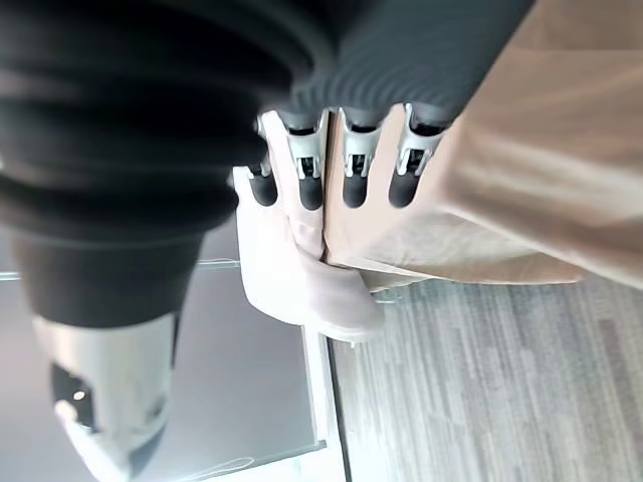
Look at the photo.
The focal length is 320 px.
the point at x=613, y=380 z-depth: 17.5 inches
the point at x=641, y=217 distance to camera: 8.1 inches
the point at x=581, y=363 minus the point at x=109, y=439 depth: 16.5 inches
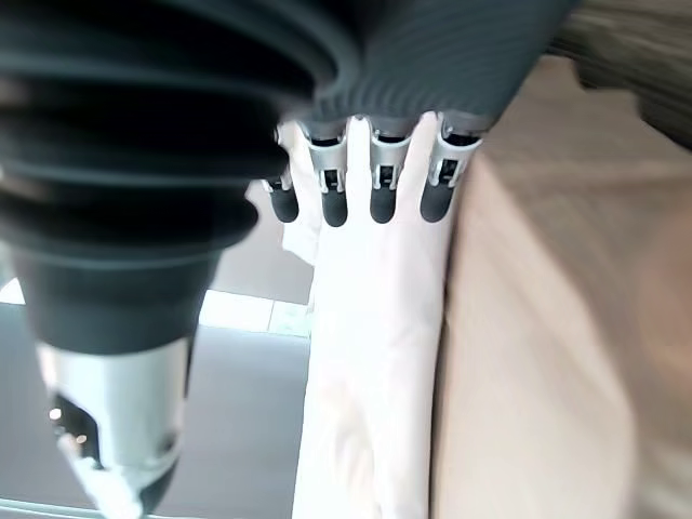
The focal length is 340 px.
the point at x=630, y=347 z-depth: 7.3 inches
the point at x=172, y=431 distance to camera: 3.2 inches
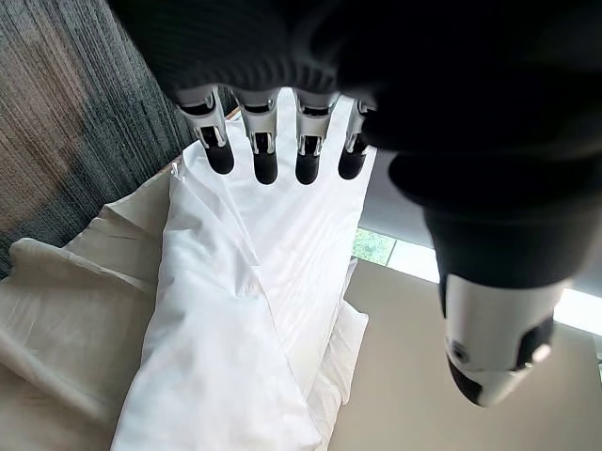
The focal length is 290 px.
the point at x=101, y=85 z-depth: 21.4 inches
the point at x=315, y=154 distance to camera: 6.2 inches
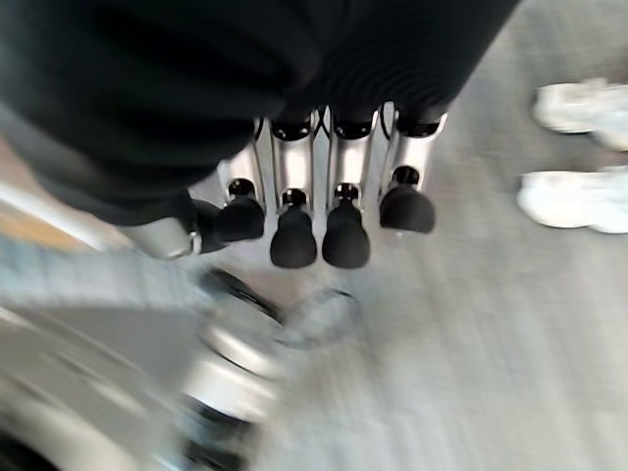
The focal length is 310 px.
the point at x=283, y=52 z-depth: 2.5 inches
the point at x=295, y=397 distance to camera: 24.9 inches
